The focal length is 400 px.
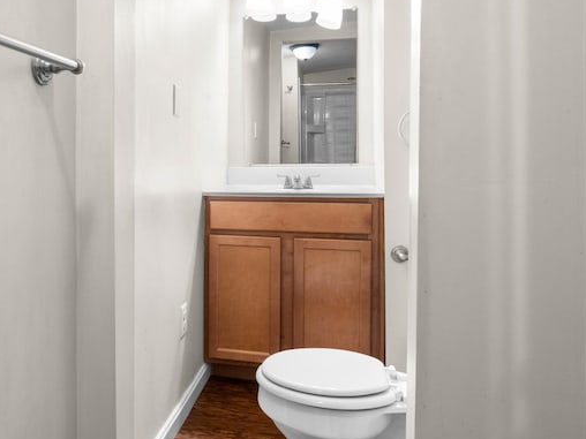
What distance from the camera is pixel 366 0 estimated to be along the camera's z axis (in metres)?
2.22

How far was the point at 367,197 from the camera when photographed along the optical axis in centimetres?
170

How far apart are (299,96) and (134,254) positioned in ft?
5.30

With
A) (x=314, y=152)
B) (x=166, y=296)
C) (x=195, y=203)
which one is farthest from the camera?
(x=314, y=152)

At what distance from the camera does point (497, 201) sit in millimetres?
633

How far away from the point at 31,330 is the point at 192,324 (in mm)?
879

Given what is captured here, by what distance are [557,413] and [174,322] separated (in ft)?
3.77

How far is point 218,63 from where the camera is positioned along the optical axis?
206 cm

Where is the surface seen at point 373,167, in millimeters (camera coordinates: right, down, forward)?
(434, -286, 2215)

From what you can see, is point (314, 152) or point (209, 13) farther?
point (314, 152)

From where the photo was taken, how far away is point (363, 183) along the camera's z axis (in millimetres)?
2221

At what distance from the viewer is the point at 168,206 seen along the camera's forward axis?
134 centimetres

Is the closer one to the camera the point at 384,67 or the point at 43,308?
the point at 43,308

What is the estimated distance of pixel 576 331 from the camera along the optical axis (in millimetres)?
625

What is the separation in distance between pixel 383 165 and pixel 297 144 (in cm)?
90

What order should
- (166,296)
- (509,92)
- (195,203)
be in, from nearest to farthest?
(509,92)
(166,296)
(195,203)

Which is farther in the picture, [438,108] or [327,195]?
[327,195]

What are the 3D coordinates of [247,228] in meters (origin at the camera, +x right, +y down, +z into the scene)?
(-0.21, 0.04, 1.80)

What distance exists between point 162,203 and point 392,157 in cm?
81

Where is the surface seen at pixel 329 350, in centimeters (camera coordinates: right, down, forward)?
(10, 37, 115)

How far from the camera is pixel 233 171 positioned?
2.32m

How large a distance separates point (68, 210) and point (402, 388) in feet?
2.95

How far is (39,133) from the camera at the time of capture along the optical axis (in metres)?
0.81
